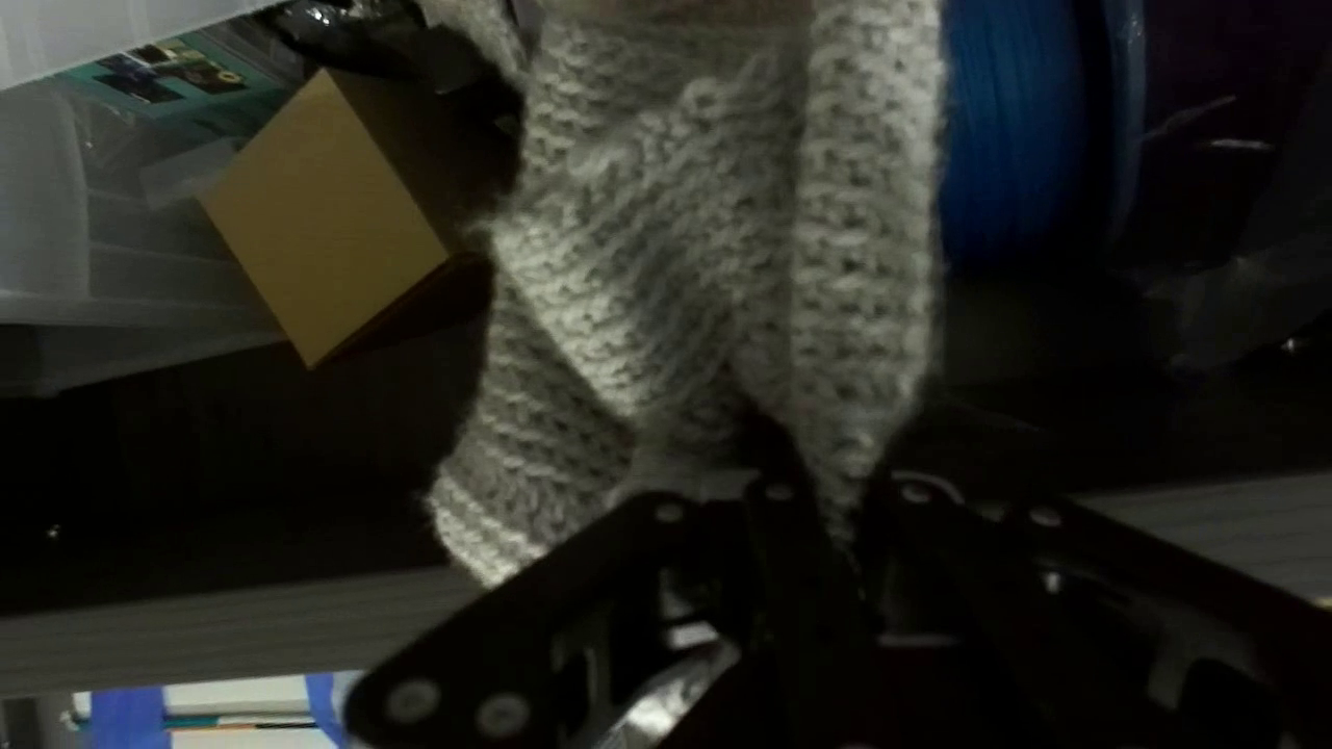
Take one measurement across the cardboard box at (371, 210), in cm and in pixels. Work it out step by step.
True span: about 14.7 cm
Edges: (256, 286), (497, 129)
Span in pixels = sqrt((497 - 256)^2 + (286 - 129)^2) = 288 px
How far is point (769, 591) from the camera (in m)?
0.094
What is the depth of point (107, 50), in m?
0.252
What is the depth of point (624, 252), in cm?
14.7
